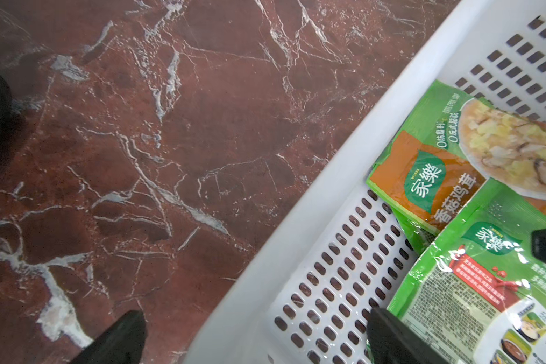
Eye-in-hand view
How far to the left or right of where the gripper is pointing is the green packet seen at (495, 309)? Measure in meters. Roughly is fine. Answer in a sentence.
Compared with the fingertips, the green packet seen at (495, 309) sits off to the side by 0.17 meters to the right.
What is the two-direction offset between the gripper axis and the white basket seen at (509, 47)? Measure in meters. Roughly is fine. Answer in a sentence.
It's 0.21 meters to the right and 0.10 meters up in the gripper's frame.
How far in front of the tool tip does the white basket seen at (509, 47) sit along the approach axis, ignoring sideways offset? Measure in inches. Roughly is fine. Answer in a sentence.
Along where the gripper points, the separation between its tips and the white basket seen at (509, 47) is 6 inches.
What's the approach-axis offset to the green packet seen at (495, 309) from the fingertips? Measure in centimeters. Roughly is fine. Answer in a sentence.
Moving straight along its axis, the tool tip reaches the level of the green packet seen at (495, 309) after 5 centimeters.
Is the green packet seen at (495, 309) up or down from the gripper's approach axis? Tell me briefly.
You'd move down.
